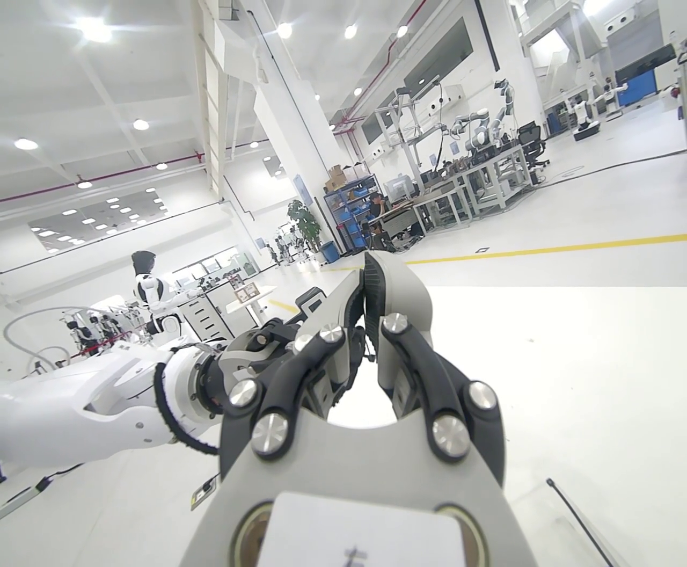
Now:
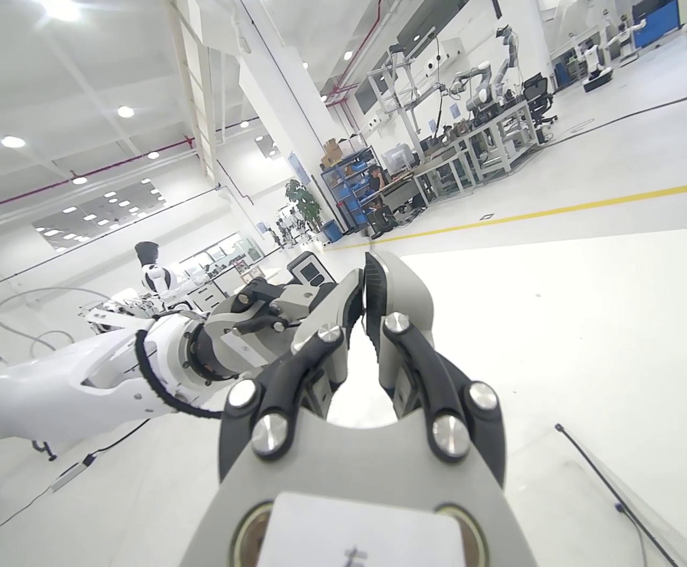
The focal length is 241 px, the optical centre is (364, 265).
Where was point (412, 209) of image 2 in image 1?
[410, 236]
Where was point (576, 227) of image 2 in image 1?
[567, 267]
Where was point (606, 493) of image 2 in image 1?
[595, 553]
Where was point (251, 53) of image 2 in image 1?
[268, 83]
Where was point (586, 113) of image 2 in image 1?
[576, 160]
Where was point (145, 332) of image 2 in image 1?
[163, 364]
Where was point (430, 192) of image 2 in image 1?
[428, 221]
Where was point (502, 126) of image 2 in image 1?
[498, 165]
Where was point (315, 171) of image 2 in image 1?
[318, 193]
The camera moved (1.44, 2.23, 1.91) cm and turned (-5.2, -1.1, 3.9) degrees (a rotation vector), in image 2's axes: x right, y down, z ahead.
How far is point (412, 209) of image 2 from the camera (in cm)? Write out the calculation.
Match in image 1: (410, 236)
Lens distortion: small
With the camera's turn undone = (410, 236) rotated by (5.2, 1.1, -3.9) degrees = (413, 210)
Shift in x = 413 - 412 = 1 px, too small to triangulate
Depth by eye ~ 436.6 cm
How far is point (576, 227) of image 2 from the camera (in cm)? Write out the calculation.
Match in image 1: (567, 267)
Lens distortion: small
With the camera's turn undone = (567, 267) rotated by (5.2, 1.1, -3.9) degrees = (575, 231)
Shift in y = 231 - 227 = 4 px, too small to triangulate
Depth by eye ~ 165.4 cm
